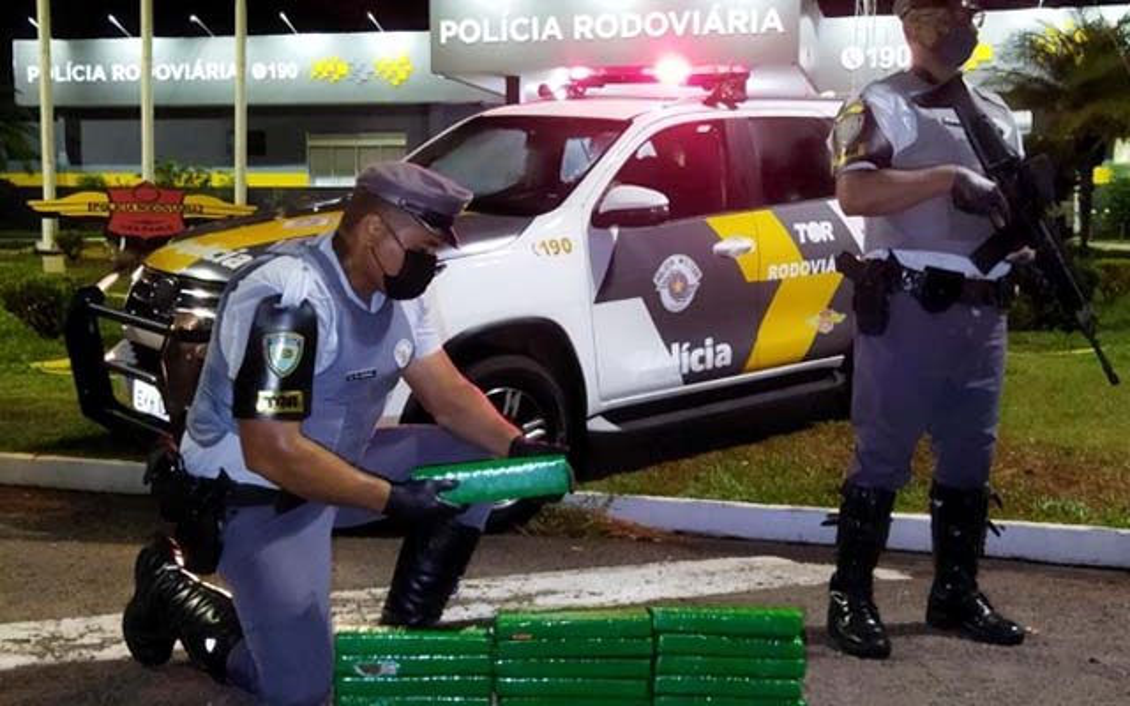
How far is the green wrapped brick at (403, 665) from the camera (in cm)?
343.0
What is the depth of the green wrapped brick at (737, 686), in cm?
349.6
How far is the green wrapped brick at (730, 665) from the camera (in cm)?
350.0
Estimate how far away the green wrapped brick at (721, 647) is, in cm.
350.6
